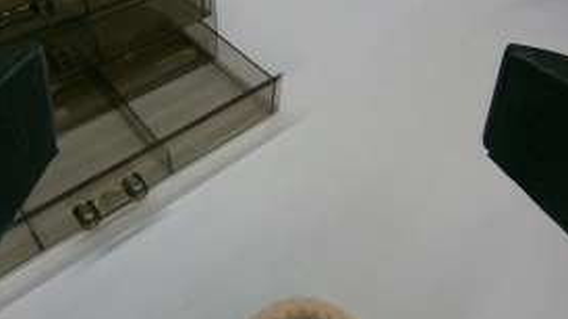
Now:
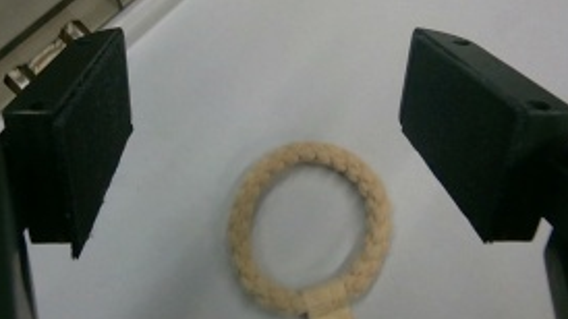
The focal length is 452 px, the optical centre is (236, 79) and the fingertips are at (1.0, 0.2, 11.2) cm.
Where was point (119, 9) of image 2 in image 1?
[169, 173]
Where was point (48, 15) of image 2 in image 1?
[116, 166]
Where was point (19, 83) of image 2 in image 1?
[85, 215]
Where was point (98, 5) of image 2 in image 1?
[154, 167]
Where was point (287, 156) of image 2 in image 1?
[289, 307]
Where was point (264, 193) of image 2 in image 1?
out of view
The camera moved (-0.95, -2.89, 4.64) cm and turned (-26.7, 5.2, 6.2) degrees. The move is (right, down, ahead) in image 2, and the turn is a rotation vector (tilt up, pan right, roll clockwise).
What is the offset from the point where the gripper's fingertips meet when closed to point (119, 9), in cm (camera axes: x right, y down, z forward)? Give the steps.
In image 1: (169, 173)
Lens distortion: small
Corrected for the turn = (169, 173) rotated by (26.7, -5.2, -6.2) degrees = (124, -32)
Disparity in y = -32 - 9 = -41 px
Pixels from centre = -32 - 79 = -111 px
Depth = (focal length * move down - pixels from centre * move ahead) / disparity = (452 * (-2.89) - (-111) * 4.64) / (-41) = (-1306.28 - (-515.04)) / (-41) = -791.24 / (-41) = 19.3 cm
Right of the camera = (x - centre x) * depth / focal length = (119 - 236) * 19.3 / 452 = -5.0 cm
Down from the camera = (y - centre y) * depth / focal length = (9 - 79) * 19.3 / 452 = -3.0 cm
Offset = (right, down, depth) - fingertips = (-5.0, -3.0, 19.3) - (1.0, 0.2, 11.2) = (-6.0, -3.2, 8.1) cm
Between the fingers? no
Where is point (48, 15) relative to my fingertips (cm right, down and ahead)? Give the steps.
In image 1: (116, 166)
Lens distortion: small
Corrected for the turn = (116, 166) rotated by (26.7, -5.2, -6.2) degrees = (67, -34)
Disparity in y = -34 - 15 = -49 px
Pixels from centre = -34 - 79 = -113 px
Depth = (focal length * move down - pixels from centre * move ahead) / disparity = (452 * (-2.89) - (-113) * 4.64) / (-49) = (-1306.28 - (-524.32)) / (-49) = -781.96 / (-49) = 16.0 cm
Right of the camera = (x - centre x) * depth / focal length = (48 - 236) * 16.0 / 452 = -6.7 cm
Down from the camera = (y - centre y) * depth / focal length = (15 - 79) * 16.0 / 452 = -2.3 cm
Offset = (right, down, depth) - fingertips = (-6.7, -2.3, 16.0) - (1.0, 0.2, 11.2) = (-7.7, -2.5, 4.8) cm
Between the fingers? no
